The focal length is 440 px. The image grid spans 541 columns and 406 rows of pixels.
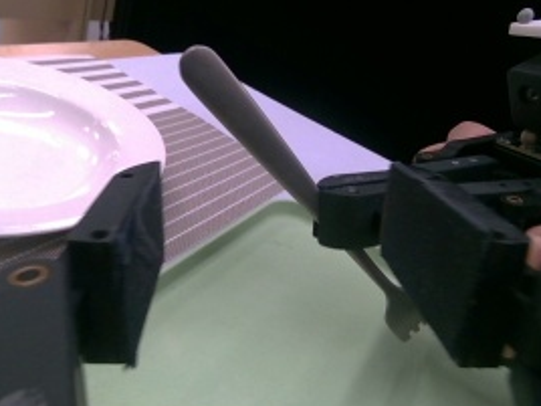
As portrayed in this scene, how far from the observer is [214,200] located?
0.340 m

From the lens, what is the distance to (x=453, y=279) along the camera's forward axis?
0.084 metres

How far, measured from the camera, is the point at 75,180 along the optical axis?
11.12 inches

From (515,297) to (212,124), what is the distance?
15.74 inches

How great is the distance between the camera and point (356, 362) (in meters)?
0.252

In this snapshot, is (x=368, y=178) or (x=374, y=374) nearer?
(x=368, y=178)

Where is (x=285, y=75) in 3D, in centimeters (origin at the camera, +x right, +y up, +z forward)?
(3.7, 33.4, 114.9)

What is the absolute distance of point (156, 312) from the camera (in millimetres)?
227

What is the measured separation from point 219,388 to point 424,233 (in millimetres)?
150

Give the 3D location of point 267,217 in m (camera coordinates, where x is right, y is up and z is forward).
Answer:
(-0.003, -0.010, 0.335)

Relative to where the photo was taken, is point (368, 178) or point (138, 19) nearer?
point (368, 178)

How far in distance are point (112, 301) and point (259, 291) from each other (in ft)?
0.665

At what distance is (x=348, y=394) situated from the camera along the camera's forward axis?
232 millimetres

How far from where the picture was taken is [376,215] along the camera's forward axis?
0.544 ft

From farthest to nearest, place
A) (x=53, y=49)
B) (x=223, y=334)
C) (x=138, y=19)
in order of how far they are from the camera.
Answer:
(x=138, y=19)
(x=53, y=49)
(x=223, y=334)

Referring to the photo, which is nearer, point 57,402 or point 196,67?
point 57,402

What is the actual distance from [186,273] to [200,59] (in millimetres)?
158

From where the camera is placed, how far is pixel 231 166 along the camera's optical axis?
394 millimetres

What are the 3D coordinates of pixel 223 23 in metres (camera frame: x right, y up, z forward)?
(-0.137, 0.515, 1.232)

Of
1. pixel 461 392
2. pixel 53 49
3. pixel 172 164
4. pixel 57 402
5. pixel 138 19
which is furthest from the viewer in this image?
pixel 138 19

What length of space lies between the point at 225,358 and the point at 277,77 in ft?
3.380

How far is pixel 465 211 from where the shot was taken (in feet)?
0.273

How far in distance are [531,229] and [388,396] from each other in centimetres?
12.3
